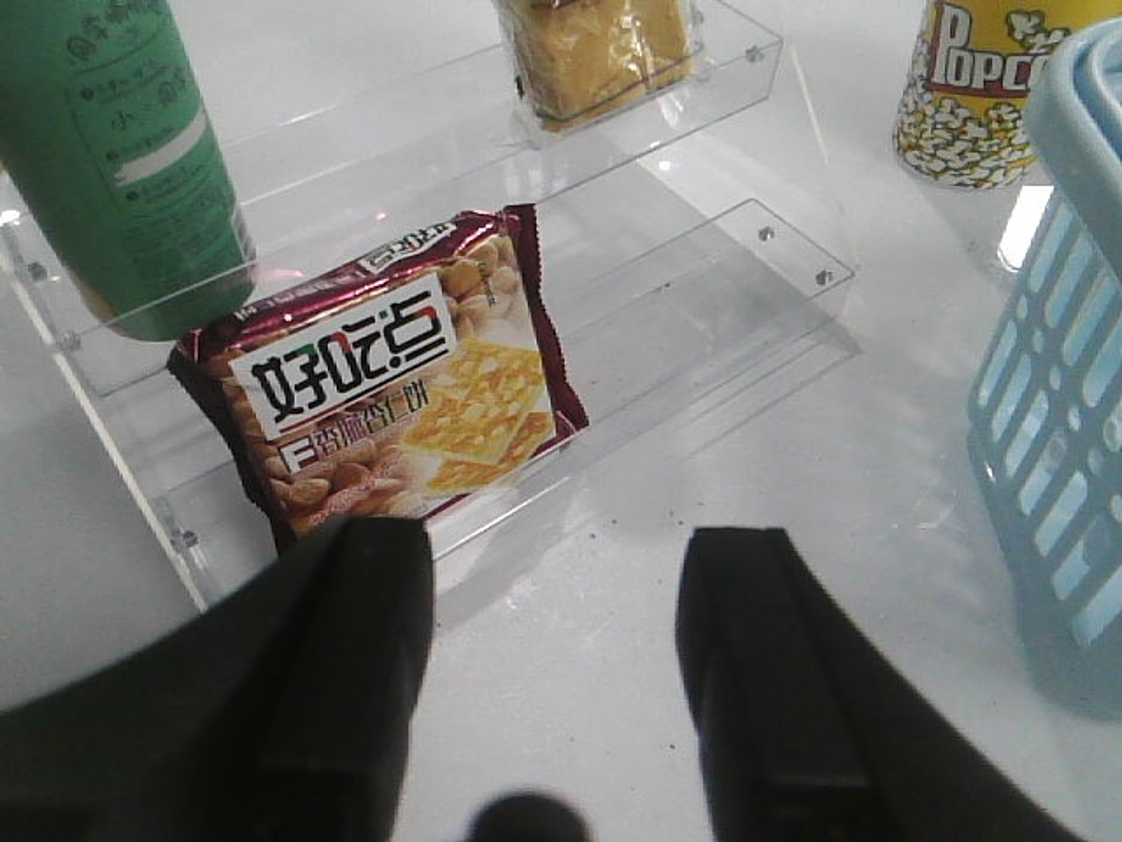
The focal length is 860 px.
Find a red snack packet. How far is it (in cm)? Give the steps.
Pixel: (391, 385)
Endpoints: (234, 455), (547, 318)
Apparent span = √((547 - 234)² + (455 - 318)²) = 342 px
True span ≈ 13.3 cm
Distance from the camera = focal length · true span / apparent span = 860 · 13.3 / 342 = 33.4 cm
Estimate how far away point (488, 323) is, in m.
0.340
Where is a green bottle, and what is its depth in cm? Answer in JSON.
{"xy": [111, 153], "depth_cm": 26.5}
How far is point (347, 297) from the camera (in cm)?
30.7
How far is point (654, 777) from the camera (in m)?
0.320
